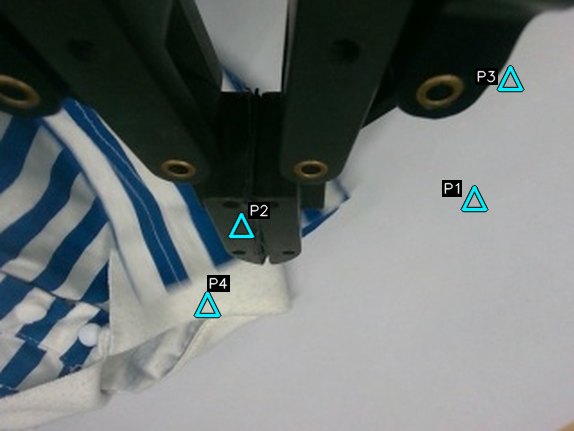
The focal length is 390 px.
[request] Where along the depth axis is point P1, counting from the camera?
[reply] Roughly 165 mm.
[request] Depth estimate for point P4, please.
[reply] Roughly 165 mm.
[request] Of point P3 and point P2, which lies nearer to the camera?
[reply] Point P2.
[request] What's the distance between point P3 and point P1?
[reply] Roughly 50 mm.
